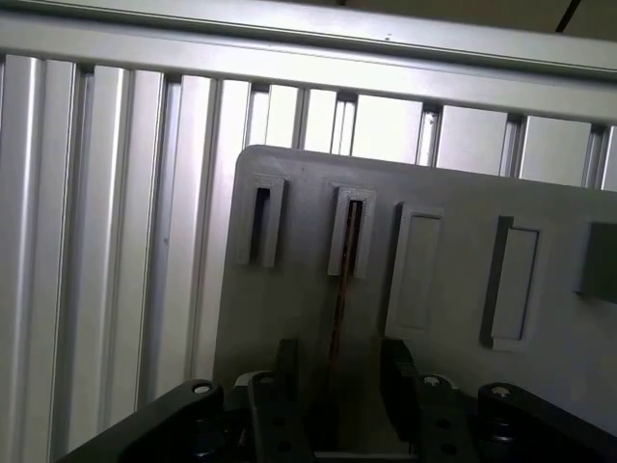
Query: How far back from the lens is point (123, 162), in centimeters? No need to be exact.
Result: It's 17 centimeters away.
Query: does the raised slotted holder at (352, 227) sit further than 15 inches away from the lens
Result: No.
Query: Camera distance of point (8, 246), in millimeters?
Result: About 173 millimeters from the camera.
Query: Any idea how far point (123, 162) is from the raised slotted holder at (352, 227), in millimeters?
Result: Approximately 108 millimeters.
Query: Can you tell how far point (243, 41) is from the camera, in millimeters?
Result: The depth is 171 millimeters.
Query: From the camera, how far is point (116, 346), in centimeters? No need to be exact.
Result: It's roughly 18 centimeters from the lens.
